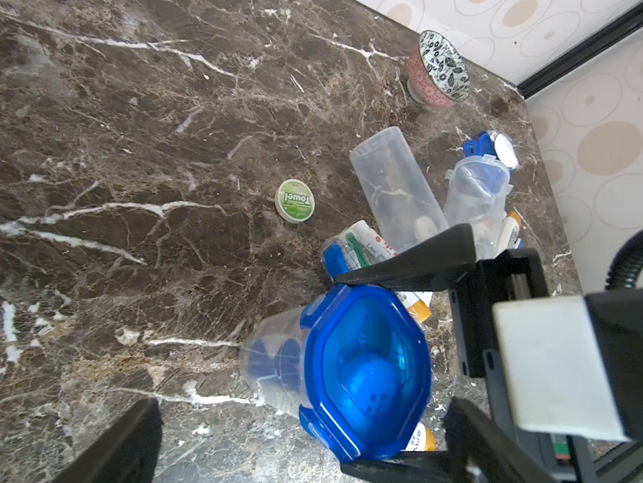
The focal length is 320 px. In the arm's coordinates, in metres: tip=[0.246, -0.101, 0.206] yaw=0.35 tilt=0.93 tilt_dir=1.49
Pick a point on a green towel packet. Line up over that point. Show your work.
Green towel packet: at (295, 200)
Going straight down, the gripper lands at: (185, 382)
Error right in the picture ≈ 0.092 m
Error up in the picture ≈ 0.169 m
Picture right, in the arm's axes = (cos(yaw), sin(yaw)) = (cos(0.35), sin(0.35)) = (0.939, 0.343)
Picture up, in the arm's axes = (-sin(yaw), cos(yaw)) = (-0.343, 0.939)
Move = error right * picture right + error up * picture up = 0.092 * (0.939, 0.343) + 0.169 * (-0.343, 0.939) = (0.028, 0.190) m
Target = tip + move = (0.246, -0.101) + (0.028, 0.190) = (0.274, 0.089) m
Length of the move = sqrt(0.028^2 + 0.190^2) = 0.192 m
Lined up already (within 0.02 m)? 0.192 >= 0.02, so no
